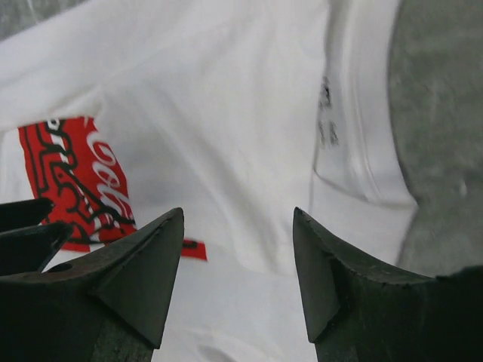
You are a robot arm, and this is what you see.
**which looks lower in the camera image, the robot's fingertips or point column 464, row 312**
Point column 464, row 312

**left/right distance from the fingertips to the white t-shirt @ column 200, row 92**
Left by 3.7 cm

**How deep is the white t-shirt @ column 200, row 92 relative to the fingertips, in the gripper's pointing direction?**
14.0 cm

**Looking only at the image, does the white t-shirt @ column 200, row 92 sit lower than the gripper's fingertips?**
No

